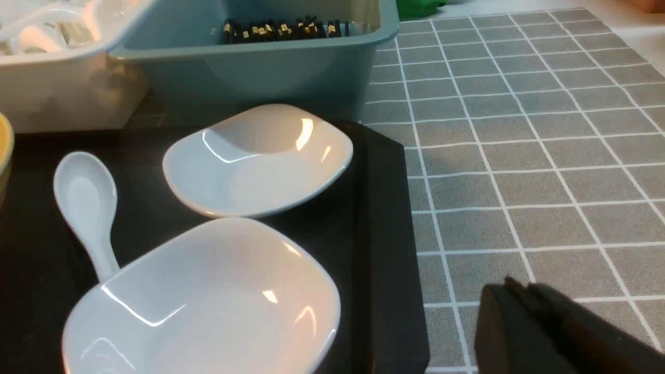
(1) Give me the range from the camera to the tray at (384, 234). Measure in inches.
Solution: ~10.8 in
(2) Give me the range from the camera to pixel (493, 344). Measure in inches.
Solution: ~3.3 in
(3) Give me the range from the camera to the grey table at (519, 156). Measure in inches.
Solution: ~14.6 in
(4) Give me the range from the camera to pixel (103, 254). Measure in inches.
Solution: ~12.2 in
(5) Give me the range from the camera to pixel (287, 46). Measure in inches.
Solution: ~13.7 in
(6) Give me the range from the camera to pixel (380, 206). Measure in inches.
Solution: ~11.5 in
